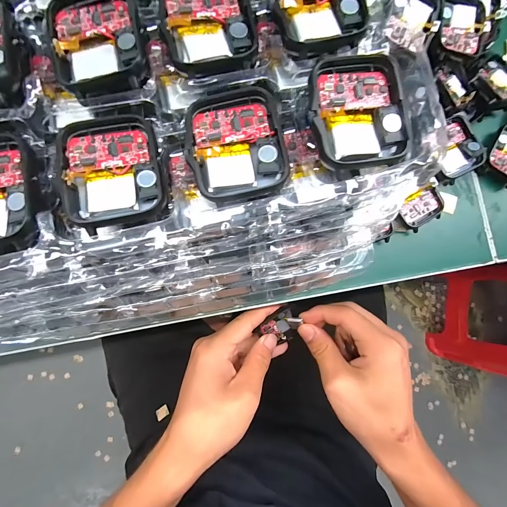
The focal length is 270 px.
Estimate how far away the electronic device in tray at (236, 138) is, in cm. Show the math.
Edges: (237, 88), (236, 201)
Actual span ≈ 4.5 cm
Apparent span = √((237 − 236)² + (201 − 88)²) = 113 px
Distance = focal length × actual span ÷ apparent span = 270 × 4.5 ÷ 113 = 10.8 cm
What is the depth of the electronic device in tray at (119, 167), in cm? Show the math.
Edges: (95, 118), (95, 234)
Actual span ≈ 4.6 cm
Apparent span = 234 − 118 = 116 px
Distance = focal length × actual span ÷ apparent span = 270 × 4.6 ÷ 116 = 10.7 cm
